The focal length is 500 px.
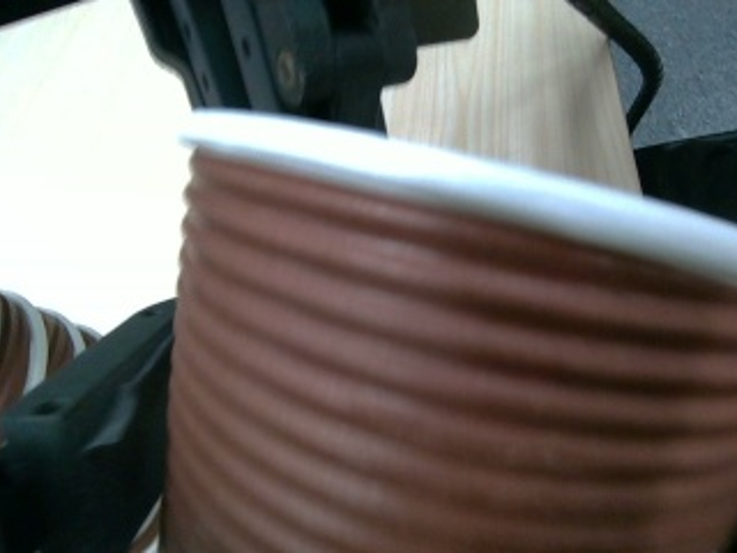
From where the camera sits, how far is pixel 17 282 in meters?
0.299

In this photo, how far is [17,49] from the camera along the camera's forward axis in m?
0.474

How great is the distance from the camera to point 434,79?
267 mm

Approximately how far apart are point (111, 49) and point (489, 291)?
46.2 cm

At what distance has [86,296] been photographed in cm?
27.3

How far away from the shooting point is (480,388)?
0.148 ft

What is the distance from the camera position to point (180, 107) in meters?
0.334

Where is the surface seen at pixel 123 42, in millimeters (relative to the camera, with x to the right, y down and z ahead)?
(-194, -186, 410)

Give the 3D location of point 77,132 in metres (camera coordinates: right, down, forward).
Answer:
(-0.202, -0.100, 0.363)

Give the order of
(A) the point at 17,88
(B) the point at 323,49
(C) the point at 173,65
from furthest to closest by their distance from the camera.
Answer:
(A) the point at 17,88 → (C) the point at 173,65 → (B) the point at 323,49

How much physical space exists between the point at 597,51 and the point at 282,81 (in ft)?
0.732

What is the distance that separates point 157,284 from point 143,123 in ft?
0.454

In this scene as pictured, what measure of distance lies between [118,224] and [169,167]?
0.144 feet

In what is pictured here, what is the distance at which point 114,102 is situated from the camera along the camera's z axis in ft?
1.201

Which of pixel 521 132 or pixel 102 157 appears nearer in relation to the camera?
pixel 521 132

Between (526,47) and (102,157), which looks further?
(102,157)

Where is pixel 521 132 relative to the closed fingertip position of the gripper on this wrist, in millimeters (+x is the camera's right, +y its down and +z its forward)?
(54, -75, 117)

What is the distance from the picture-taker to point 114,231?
0.292 meters

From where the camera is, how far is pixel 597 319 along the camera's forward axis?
0.044 metres

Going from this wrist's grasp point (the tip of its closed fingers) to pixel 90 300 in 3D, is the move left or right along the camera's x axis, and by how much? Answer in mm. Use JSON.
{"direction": "left", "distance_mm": 161}

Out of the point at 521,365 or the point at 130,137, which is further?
the point at 130,137

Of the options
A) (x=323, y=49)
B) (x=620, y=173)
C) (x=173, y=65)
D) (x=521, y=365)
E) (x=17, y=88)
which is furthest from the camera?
(x=17, y=88)

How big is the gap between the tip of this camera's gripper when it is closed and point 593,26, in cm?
21.6

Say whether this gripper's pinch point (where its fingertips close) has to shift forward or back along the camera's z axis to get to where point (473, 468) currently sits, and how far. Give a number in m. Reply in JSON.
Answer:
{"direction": "back", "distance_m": 0.066}

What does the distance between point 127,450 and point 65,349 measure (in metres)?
0.117

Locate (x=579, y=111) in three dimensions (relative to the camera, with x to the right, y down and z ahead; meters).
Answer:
(0.098, -0.076, 0.225)
